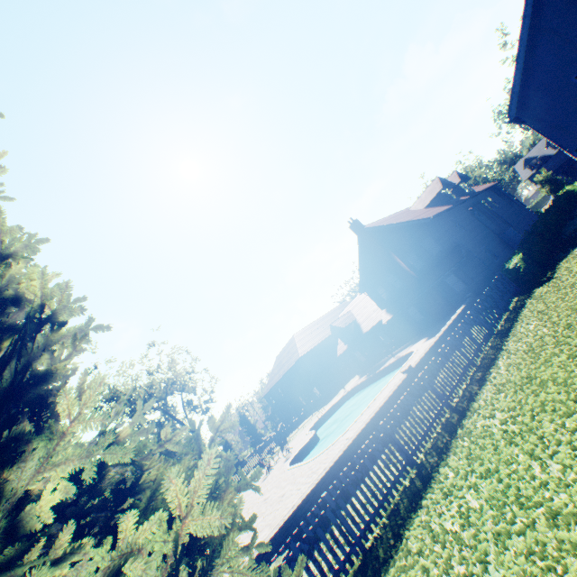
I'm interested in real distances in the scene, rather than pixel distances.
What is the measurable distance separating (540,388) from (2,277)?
986cm

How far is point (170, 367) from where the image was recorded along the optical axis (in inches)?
1535

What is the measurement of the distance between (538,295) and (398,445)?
377 inches

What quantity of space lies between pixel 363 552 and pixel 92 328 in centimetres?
680

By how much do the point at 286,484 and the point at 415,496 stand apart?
37.3 ft

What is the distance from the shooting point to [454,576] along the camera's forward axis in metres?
4.07

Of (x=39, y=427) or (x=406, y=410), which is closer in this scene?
(x=39, y=427)

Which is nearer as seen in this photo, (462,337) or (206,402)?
(462,337)

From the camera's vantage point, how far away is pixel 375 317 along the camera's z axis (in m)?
31.7

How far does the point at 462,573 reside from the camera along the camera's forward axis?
4023 mm

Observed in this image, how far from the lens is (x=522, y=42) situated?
45.5ft

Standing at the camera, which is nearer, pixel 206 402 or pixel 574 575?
pixel 574 575

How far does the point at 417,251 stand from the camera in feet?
83.1

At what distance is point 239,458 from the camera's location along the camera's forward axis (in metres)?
56.9

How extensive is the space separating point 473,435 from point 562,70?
1764 centimetres

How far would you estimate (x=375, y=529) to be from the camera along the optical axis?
6.41 meters

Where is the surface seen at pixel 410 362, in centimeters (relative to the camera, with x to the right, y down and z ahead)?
(818, 498, 1931)

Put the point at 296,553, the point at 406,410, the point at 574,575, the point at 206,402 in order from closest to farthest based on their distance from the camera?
the point at 574,575, the point at 296,553, the point at 406,410, the point at 206,402

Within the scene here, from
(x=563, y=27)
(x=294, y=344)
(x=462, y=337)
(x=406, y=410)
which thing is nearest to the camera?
(x=406, y=410)

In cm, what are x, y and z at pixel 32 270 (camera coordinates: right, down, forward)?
(-336, -23, 378)

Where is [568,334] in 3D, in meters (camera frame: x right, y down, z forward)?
(7.36, 1.20, 7.58)

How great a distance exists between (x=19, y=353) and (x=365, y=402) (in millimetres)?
31037

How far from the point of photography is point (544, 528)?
3.75 meters
